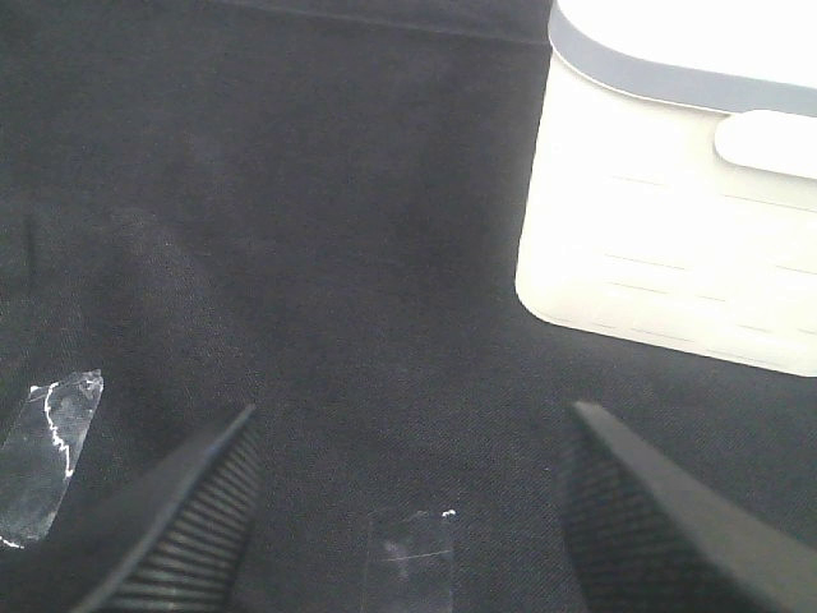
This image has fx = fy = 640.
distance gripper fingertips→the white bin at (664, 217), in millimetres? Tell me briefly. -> It measures 263 mm.
